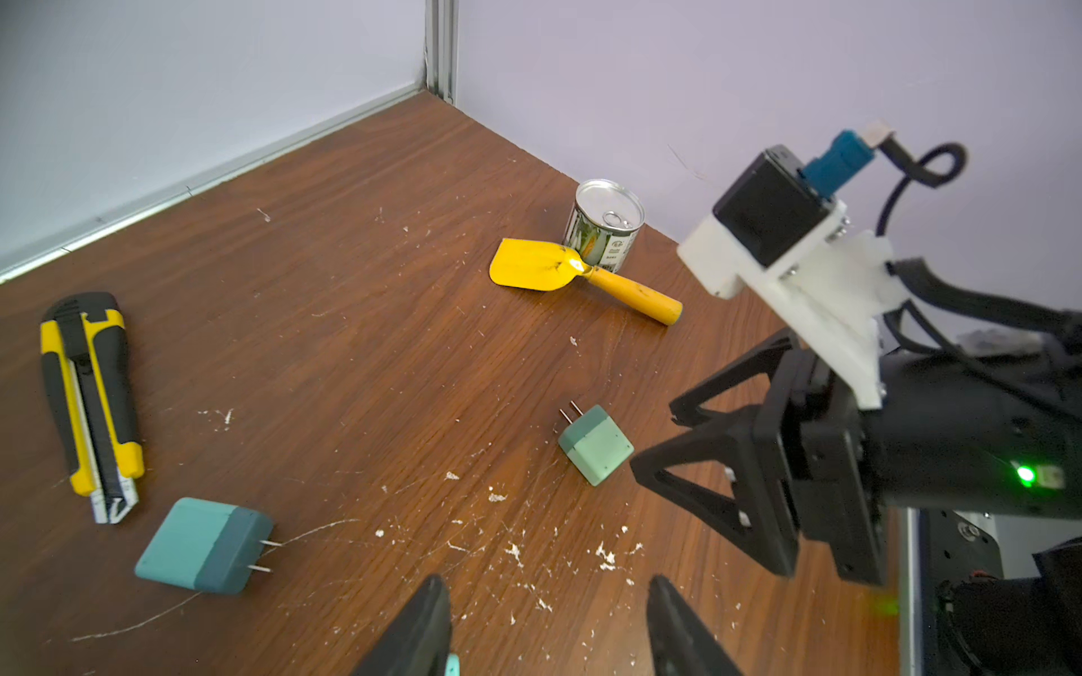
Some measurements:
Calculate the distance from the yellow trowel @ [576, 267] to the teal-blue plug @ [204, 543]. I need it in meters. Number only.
0.334
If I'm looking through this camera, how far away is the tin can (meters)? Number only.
0.368
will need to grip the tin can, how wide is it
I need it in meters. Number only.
0.069
